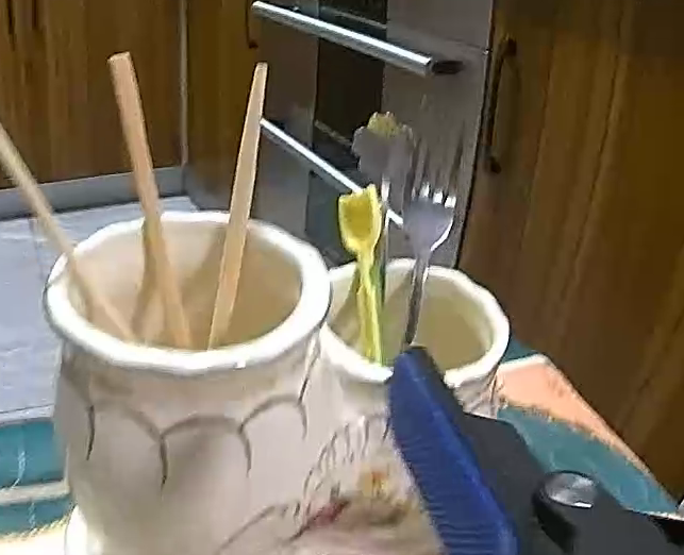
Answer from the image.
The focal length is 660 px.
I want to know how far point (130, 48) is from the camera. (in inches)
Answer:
Around 58.2 in
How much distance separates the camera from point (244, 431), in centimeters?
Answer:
Around 17.7 cm
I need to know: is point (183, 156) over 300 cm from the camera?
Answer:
No
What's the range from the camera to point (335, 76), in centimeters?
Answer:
Around 97.2 cm
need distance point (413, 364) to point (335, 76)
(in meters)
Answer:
Around 0.917 m
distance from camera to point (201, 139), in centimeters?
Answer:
Around 157.4 cm
